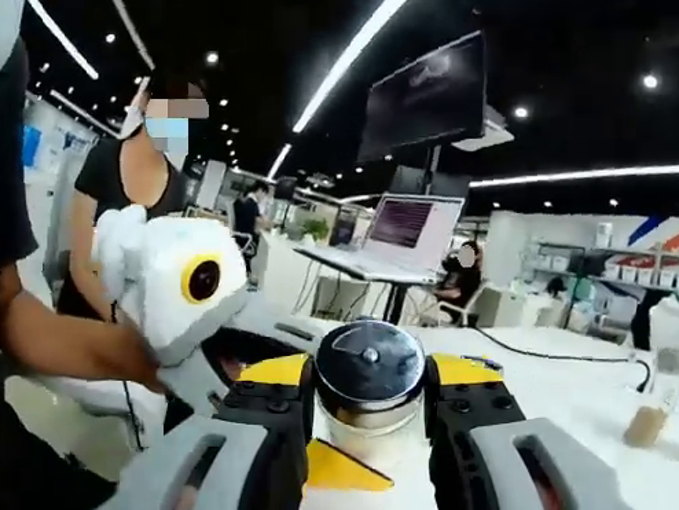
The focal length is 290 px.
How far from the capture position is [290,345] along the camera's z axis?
165 mm

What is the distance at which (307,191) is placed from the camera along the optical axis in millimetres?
6119

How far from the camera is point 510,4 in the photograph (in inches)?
52.42

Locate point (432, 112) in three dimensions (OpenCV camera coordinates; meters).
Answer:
(0.263, -0.411, 0.734)

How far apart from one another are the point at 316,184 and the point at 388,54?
146.15 inches

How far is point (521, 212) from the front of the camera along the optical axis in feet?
16.276

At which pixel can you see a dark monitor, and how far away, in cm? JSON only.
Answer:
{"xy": [426, 96], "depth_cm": 75.5}

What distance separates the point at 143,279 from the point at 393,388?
115 millimetres

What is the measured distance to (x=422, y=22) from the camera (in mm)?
1940

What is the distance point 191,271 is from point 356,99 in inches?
164.64

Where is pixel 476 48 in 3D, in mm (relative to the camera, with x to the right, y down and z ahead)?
(359, -554, 572)

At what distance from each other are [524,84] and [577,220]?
10.877ft

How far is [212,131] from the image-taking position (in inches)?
226.56

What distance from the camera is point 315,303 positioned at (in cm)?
220.6

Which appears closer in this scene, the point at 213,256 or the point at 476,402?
the point at 476,402

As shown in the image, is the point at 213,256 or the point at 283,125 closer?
the point at 213,256

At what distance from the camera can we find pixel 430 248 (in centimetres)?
77.8

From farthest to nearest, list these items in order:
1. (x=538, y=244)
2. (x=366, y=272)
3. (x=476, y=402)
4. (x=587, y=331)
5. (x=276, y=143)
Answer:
(x=276, y=143) → (x=538, y=244) → (x=587, y=331) → (x=366, y=272) → (x=476, y=402)

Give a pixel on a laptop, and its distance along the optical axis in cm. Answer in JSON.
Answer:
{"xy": [407, 234], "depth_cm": 87.0}
